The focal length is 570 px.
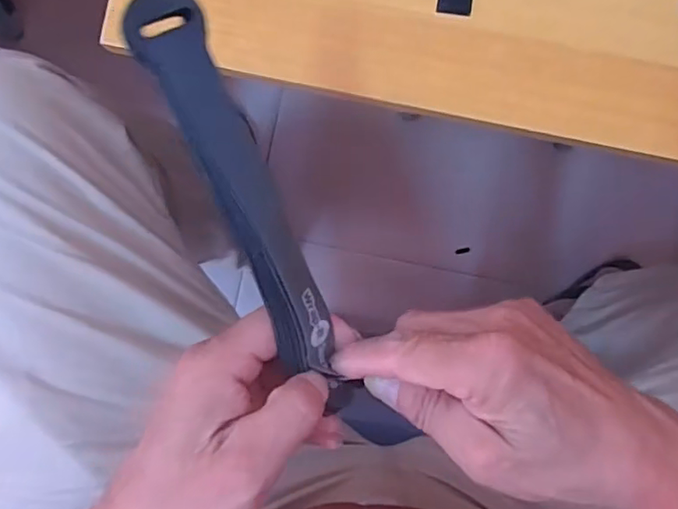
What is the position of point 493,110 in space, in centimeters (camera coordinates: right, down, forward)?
(8.7, -8.1, 31.2)

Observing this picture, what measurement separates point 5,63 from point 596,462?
0.366m

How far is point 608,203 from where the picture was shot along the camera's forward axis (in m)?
0.761

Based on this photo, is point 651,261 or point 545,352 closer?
point 545,352

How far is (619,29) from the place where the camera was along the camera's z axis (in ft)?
1.012

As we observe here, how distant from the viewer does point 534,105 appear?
313mm

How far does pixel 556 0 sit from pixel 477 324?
0.194 metres

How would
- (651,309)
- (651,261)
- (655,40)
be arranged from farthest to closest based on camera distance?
(651,261), (651,309), (655,40)

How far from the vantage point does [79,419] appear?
0.335 meters

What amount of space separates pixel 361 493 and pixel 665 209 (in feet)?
1.936

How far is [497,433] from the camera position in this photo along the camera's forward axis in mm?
239

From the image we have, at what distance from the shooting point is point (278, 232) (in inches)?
9.70

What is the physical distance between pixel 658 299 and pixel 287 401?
437 millimetres

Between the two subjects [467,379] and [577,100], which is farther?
[577,100]

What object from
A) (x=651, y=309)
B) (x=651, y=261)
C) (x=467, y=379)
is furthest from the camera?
(x=651, y=261)

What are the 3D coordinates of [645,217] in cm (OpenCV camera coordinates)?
(41.0, -5.0, 74.4)

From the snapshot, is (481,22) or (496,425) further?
(481,22)

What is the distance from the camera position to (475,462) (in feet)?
0.795

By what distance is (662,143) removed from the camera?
311 millimetres

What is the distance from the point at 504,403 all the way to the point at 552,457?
0.101 ft

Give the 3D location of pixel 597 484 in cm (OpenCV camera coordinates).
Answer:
(10.8, 9.5, 23.8)

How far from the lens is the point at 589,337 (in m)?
0.600

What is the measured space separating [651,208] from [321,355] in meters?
0.635
